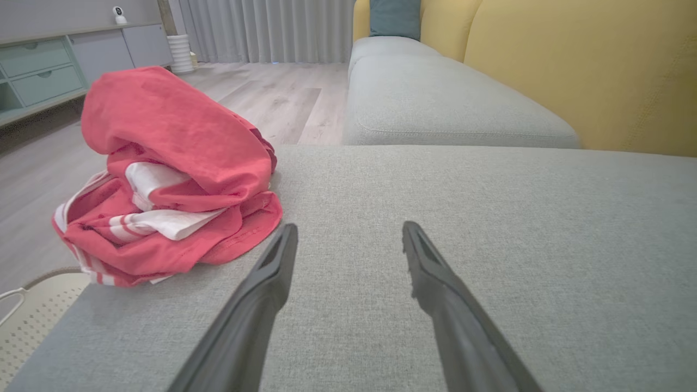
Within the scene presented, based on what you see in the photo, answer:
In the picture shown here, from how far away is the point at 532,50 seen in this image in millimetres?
850

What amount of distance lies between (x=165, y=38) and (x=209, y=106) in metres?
2.990

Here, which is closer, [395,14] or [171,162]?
[171,162]

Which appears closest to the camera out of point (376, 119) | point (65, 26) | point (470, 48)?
point (376, 119)

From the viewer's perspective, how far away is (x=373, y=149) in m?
0.436

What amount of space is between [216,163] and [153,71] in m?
0.108

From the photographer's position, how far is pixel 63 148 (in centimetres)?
132.2

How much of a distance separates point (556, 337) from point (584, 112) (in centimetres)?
72.5

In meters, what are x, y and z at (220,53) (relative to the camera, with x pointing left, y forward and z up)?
(1.626, 3.321, 1.959)

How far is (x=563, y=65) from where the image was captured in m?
0.712

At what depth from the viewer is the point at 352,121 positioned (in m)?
0.687

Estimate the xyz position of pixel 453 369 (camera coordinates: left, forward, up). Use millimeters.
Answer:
(-25, 62, -39)

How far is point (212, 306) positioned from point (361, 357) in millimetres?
119

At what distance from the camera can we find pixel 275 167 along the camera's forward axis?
1.238 feet

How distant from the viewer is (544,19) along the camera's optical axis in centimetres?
79.9

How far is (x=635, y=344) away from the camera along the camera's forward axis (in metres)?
0.170

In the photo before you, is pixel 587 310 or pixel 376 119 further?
pixel 376 119
